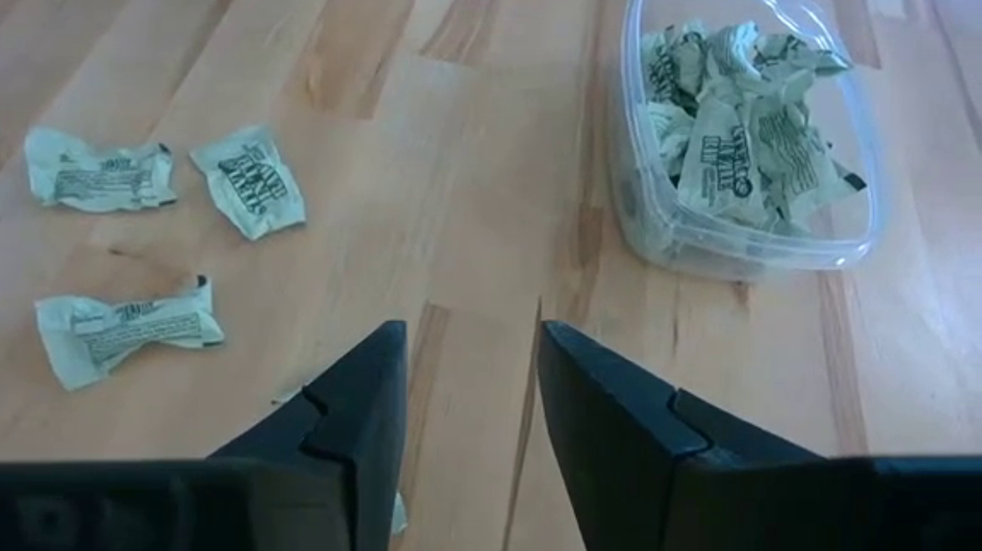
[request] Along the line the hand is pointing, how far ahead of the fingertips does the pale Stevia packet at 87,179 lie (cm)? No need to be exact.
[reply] That'd be 12 cm.
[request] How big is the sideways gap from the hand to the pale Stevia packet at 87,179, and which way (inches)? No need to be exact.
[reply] Should be 6 in to the left.
